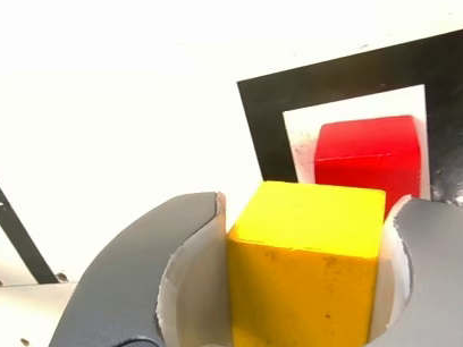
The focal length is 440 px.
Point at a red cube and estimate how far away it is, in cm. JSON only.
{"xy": [370, 153], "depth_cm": 16.9}
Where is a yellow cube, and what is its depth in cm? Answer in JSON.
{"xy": [296, 261], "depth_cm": 11.2}
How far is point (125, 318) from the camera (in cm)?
7.8
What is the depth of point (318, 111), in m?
0.203
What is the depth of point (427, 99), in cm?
18.8
